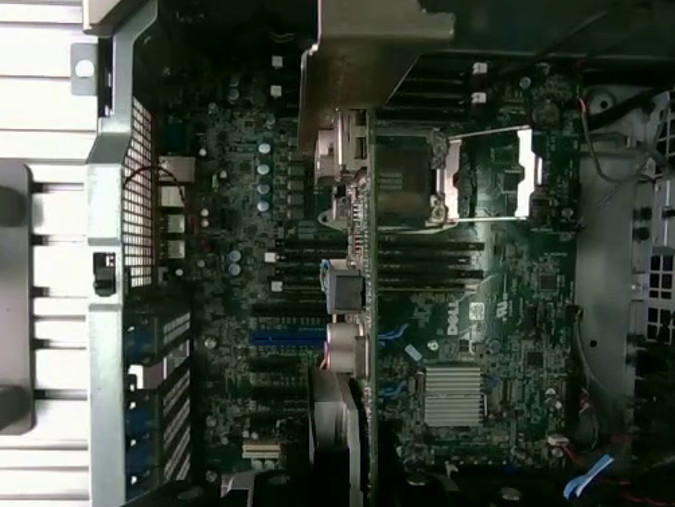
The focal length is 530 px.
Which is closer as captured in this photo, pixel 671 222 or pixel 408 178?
pixel 671 222

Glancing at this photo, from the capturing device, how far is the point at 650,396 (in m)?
0.354

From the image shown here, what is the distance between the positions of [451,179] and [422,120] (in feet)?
0.160

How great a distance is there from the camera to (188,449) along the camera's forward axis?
0.367m

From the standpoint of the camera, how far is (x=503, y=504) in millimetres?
99

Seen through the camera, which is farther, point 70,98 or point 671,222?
point 70,98

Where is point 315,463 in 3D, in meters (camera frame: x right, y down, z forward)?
(-0.005, 0.048, 0.118)

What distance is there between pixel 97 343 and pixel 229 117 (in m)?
0.211

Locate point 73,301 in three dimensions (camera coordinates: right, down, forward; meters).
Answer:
(-0.203, 0.037, 0.392)

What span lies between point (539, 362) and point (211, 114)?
30.4cm

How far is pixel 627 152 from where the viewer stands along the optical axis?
0.426 meters

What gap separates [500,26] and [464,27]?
0.023 meters

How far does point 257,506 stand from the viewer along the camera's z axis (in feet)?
0.310

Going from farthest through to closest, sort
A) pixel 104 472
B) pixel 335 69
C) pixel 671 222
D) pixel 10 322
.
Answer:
1. pixel 10 322
2. pixel 671 222
3. pixel 104 472
4. pixel 335 69

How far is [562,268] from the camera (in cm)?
40.7

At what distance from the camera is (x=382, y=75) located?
0.115m

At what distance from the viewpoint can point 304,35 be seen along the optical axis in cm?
37.3

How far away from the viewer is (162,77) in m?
0.323

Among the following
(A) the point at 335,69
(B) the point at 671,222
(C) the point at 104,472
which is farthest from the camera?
(B) the point at 671,222

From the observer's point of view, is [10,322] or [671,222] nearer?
[671,222]

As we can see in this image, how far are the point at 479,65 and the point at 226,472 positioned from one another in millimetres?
348

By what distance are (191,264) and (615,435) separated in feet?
1.138

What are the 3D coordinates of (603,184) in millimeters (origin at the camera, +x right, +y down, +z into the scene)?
(201, -52, 416)
